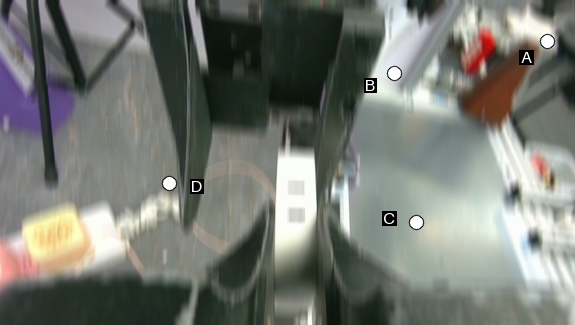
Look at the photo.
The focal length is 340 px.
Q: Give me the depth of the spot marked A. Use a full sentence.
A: The range from the camera to the spot marked A is 42.8 in.
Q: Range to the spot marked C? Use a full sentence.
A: The depth at the spot marked C is 24.6 in.
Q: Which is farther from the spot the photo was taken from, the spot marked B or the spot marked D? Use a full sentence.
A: Between the spot marked D and the spot marked B, the one that lies farther from the camera is the spot marked B.
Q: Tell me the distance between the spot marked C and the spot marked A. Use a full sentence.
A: Between the spot marked C and the spot marked A, the distance is 36.8 in.
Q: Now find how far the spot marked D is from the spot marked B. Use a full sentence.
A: The segment joining the spot marked B and the spot marked D has a length of 23.1 in.
